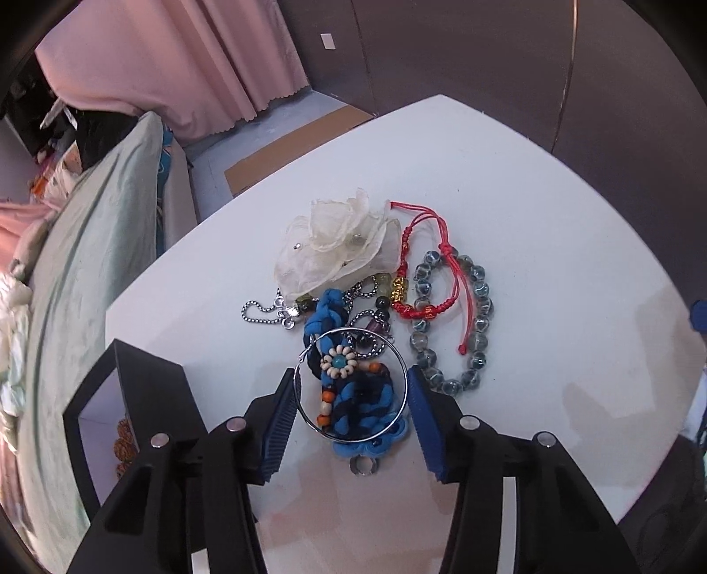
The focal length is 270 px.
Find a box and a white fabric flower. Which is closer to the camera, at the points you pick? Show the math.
Box: pixel (146, 389), depth: about 10.4 cm
White fabric flower: pixel (344, 242), depth: about 12.6 cm
Comparison: 10.4 < 12.6
Closer to the camera: box
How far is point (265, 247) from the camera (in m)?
0.180
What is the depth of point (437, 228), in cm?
15.5
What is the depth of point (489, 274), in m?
0.137
